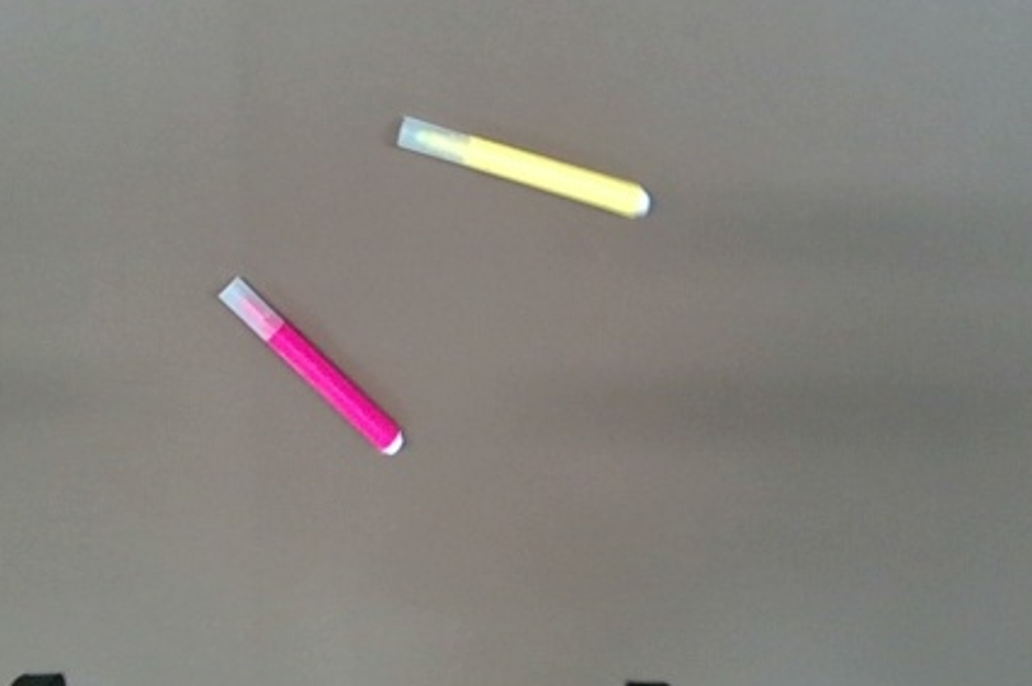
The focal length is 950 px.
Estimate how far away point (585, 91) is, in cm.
47.2
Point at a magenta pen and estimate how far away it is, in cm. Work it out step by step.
Position in the image: (242, 297)
Opposite edges: (227, 285), (400, 449)
Size in pixels = sqrt((400 - 227)**2 + (449 - 285)**2) = 238 px
True size ~ 13.3 cm
Depth = focal length * true size / size in pixels = 950 * 13.3 / 238 = 53.1 cm
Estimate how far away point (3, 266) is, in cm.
51.3
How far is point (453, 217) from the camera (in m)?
0.497
